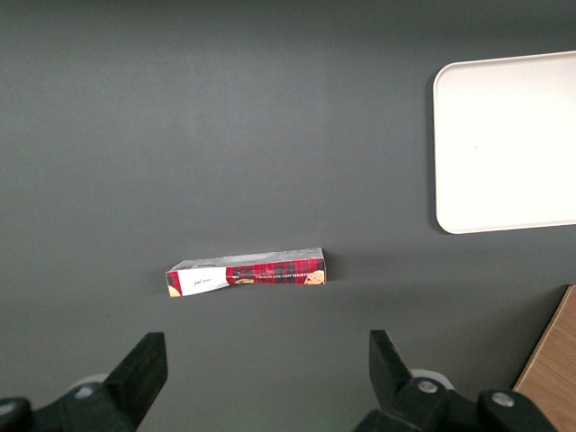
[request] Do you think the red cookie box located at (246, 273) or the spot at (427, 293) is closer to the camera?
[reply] The red cookie box located at (246, 273)
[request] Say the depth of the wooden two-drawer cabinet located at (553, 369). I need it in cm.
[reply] 54.7 centimetres
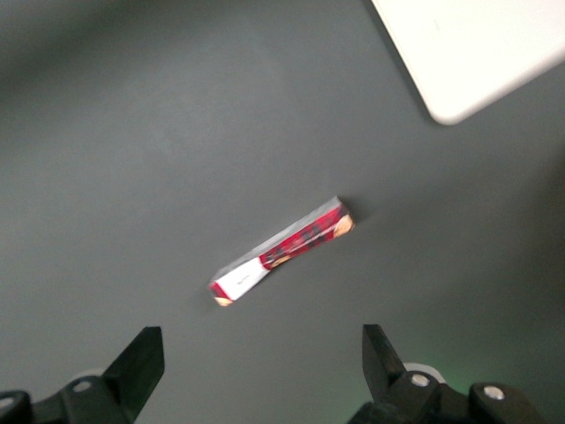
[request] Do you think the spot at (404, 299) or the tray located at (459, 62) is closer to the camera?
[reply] The tray located at (459, 62)
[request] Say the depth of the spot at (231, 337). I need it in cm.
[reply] 62.5 centimetres
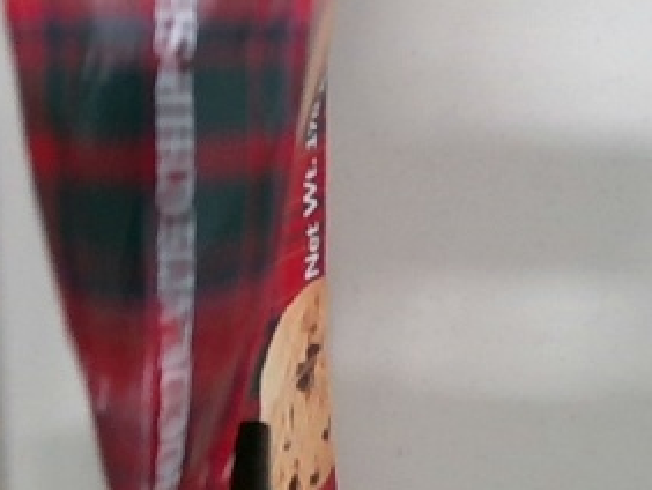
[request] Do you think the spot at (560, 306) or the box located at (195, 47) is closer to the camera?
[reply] The box located at (195, 47)
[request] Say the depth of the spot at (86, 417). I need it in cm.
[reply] 21.0 centimetres
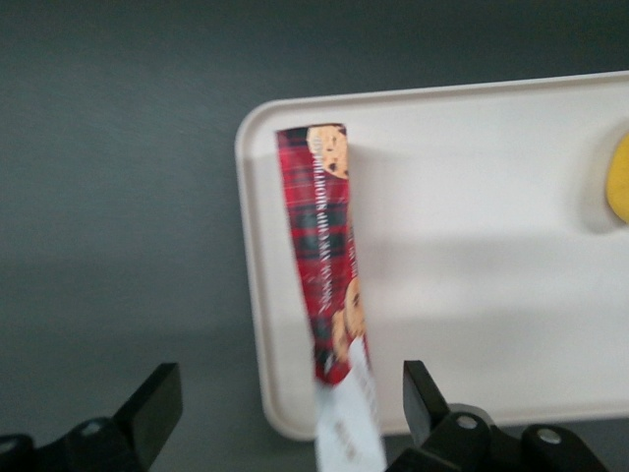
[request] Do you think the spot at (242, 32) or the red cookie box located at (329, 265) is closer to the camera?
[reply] The red cookie box located at (329, 265)
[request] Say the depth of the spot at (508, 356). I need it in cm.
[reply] 30.6 centimetres
